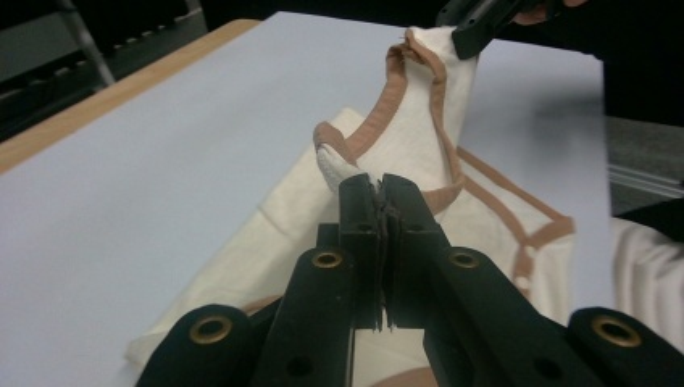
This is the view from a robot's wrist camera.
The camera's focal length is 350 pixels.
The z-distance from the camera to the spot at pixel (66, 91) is 1689 mm.
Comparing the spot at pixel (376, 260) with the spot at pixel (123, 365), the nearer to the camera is the spot at pixel (376, 260).
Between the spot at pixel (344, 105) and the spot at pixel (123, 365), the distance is 299 mm.
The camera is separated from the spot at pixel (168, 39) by 2125 mm.
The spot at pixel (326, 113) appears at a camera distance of 375 mm.
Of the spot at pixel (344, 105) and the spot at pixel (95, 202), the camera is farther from the spot at pixel (344, 105).
